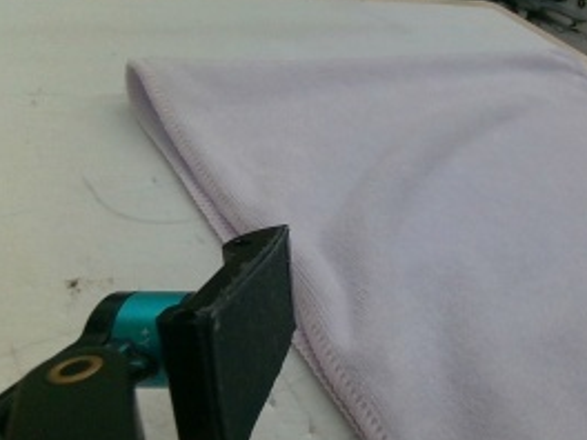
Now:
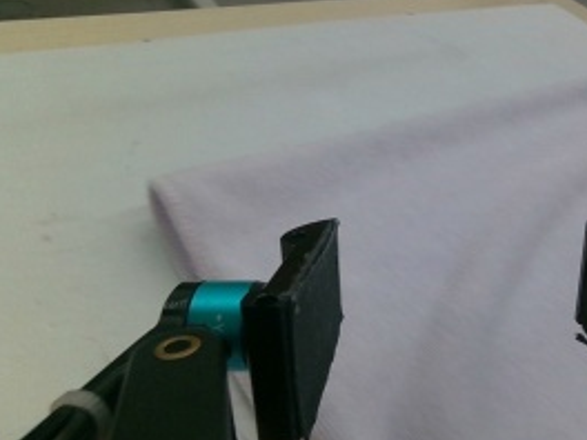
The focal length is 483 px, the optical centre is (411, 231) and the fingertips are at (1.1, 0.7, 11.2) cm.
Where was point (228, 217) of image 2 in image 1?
[194, 95]
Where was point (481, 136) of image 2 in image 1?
[415, 79]
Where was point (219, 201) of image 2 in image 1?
[187, 82]
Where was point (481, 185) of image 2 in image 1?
[411, 108]
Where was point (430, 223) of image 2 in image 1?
[365, 126]
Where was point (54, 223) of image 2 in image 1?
[40, 95]
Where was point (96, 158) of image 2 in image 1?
[79, 57]
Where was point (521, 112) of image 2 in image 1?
[451, 69]
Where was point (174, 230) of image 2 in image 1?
[146, 95]
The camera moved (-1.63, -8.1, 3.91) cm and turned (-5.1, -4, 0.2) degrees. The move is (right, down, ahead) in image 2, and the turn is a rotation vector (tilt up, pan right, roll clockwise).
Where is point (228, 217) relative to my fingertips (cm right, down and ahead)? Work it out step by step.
In image 1: (194, 95)
Lens distortion: small
Without the rotation = (194, 95) rotated by (5.1, 4, -0.2) degrees = (227, 53)
Parallax in y = 53 − 217 = -164 px
Pixels from centre = 53 − 231 = -178 px
Depth = (focal length × move down − pixels from centre × move ahead) ÷ parallax = (483 × (-8.1) − (-178) × 3.91) ÷ (-164) = (-3912.3 − (-695.98)) ÷ (-164) = -3216.32 ÷ (-164) = 19.6 cm
Right of the camera = (x − centre x) × depth ÷ focal length = (228 − 411) × 19.6 ÷ 483 = -7.4 cm
Down from the camera = (y − centre y) × depth ÷ focal length = (217 − 231) × 19.6 ÷ 483 = -0.6 cm
Offset = (right, down, depth) − fingertips = (-7.4, -0.6, 19.6) − (1.1, 0.7, 11.2) = (-8.5, -1.3, 8.4) cm
Would closing now pinch that exact spot? no
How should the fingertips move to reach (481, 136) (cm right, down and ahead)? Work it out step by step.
In image 1: (415, 79)
Lens distortion: small
Without the rotation = (415, 79) rotated by (5.1, 4, -0.2) degrees = (449, 30)
Parallax in y = 30 − 136 = -106 px
Pixels from centre = 30 − 231 = -201 px
Depth = (focal length × move down − pixels from centre × move ahead) ÷ parallax = (483 × (-8.1) − (-201) × 3.91) ÷ (-106) = (-3912.3 − (-785.91)) ÷ (-106) = -3126.39 ÷ (-106) = 29.5 cm
Right of the camera = (x − centre x) × depth ÷ focal length = (481 − 411) × 29.5 ÷ 483 = 4.3 cm
Down from the camera = (y − centre y) × depth ÷ focal length = (136 − 231) × 29.5 ÷ 483 = -5.8 cm
Offset = (right, down, depth) − fingertips = (4.3, -5.8, 29.5) − (1.1, 0.7, 11.2) = (3.2, -6.5, 18.3) cm
Would closing now pinch that exact spot? no
